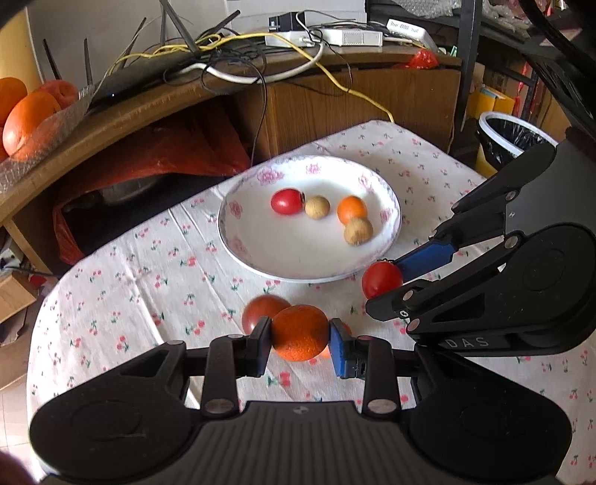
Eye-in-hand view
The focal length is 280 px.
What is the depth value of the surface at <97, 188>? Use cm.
I'd estimate 31.4 cm.
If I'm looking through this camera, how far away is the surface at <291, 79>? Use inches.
Estimated at 12.7 in.
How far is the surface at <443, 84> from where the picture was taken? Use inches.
Its depth is about 16.7 in.
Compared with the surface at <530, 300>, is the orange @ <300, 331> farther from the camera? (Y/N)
Y
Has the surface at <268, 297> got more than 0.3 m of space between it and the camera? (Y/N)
N
